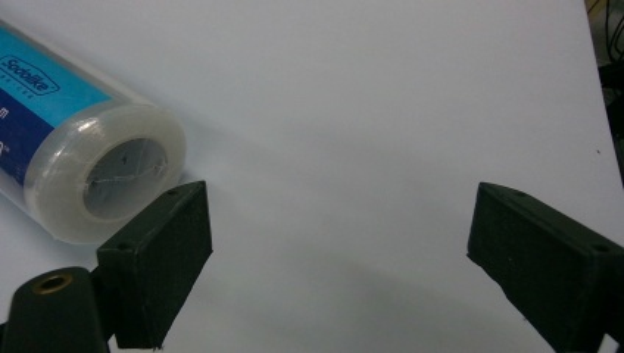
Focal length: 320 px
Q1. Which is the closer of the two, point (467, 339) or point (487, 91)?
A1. point (467, 339)

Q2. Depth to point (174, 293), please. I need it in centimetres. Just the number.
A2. 7.5

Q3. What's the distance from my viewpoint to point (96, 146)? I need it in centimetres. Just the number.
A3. 10.6

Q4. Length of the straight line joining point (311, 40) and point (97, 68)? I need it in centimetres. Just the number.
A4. 13.7

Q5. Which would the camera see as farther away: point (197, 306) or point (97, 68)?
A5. point (97, 68)

